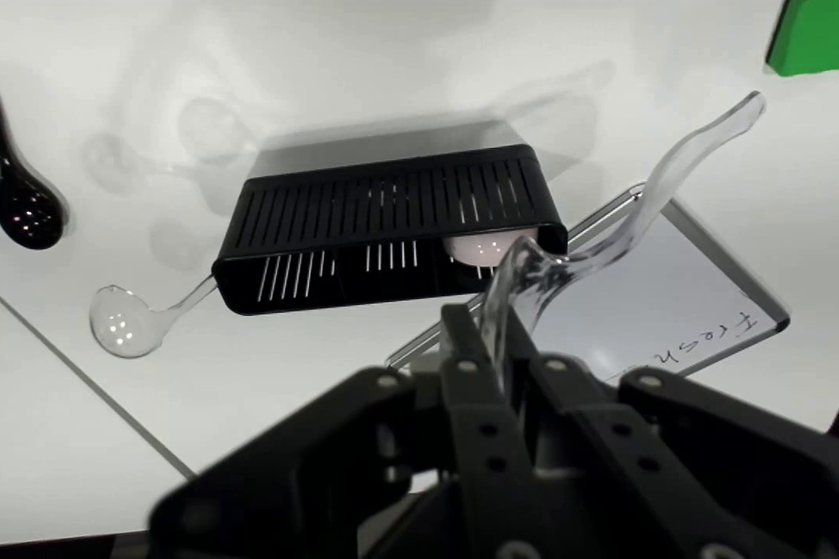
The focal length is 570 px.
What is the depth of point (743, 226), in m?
0.53
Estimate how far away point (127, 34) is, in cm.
41.8
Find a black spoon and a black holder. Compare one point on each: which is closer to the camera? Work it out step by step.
Black spoon: at (28, 206), depth ≈ 51.2 cm
Black holder: at (339, 231), depth ≈ 40.5 cm
Comparison: 40.5 < 51.2
Closer to the camera: black holder
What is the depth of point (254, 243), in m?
0.41
